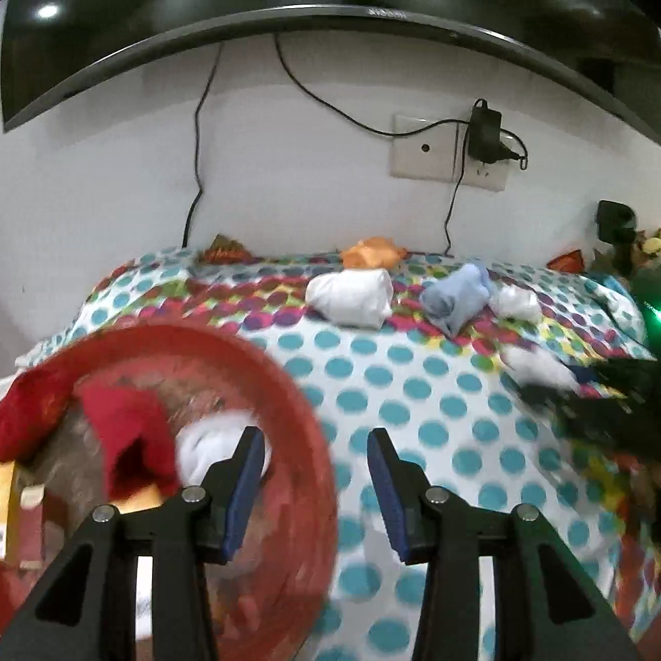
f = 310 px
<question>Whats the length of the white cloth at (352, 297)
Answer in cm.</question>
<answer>It comes to about 8.4 centimeters.</answer>
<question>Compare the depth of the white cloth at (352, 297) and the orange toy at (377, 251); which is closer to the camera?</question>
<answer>The white cloth is closest.</answer>
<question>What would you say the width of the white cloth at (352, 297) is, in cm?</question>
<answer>It's about 5.3 centimeters across.</answer>
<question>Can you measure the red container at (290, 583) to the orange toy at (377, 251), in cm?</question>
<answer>About 33.3 centimeters apart.</answer>
